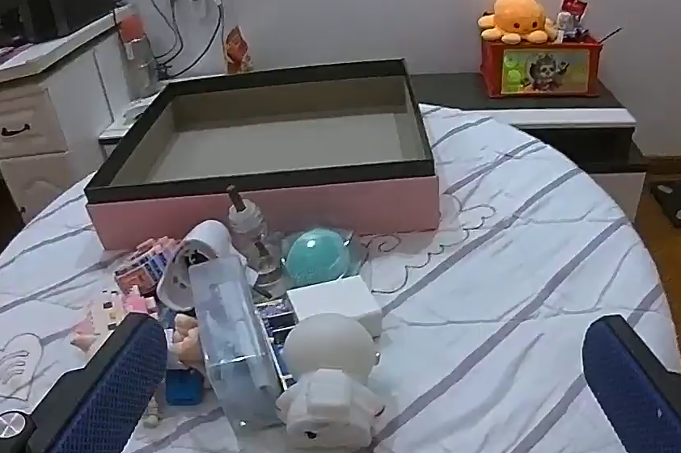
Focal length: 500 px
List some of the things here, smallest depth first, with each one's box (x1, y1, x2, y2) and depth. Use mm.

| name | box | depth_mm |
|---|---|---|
| clear plastic case | [189, 257, 285, 430] | 218 |
| white box | [288, 275, 383, 339] | 296 |
| turquoise ball | [285, 228, 349, 287] | 327 |
| pink open box | [86, 60, 439, 250] | 492 |

